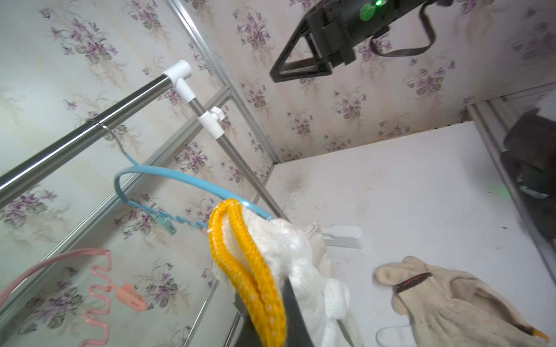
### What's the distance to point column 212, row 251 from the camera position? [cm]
It's roughly 8.7 cm from the lens.

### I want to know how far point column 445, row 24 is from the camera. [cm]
Close to 50.5 cm.

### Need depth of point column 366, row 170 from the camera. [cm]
It's roughly 62.9 cm from the lens.

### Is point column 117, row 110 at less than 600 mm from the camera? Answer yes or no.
Yes.

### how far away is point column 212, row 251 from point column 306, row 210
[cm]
About 58.1 cm apart.

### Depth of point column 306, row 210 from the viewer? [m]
Somewhere near 0.646 m.

